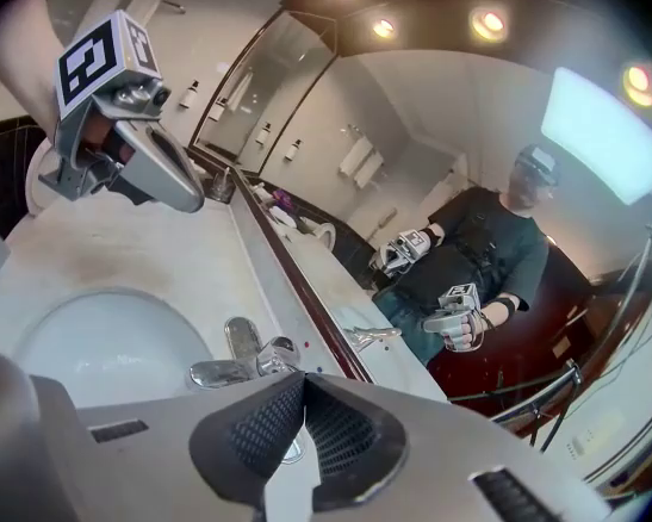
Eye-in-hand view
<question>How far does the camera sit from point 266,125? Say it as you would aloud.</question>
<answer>one hundred eight centimetres</answer>
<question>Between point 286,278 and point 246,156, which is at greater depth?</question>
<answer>point 246,156</answer>
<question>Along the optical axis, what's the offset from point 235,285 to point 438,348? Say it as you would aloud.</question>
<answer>twenty-eight centimetres</answer>
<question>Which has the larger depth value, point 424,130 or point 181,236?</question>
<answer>point 424,130</answer>
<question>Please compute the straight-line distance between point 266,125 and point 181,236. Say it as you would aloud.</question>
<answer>one hundred eleven centimetres</answer>
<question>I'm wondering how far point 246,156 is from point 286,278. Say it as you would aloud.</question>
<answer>one hundred twenty centimetres</answer>
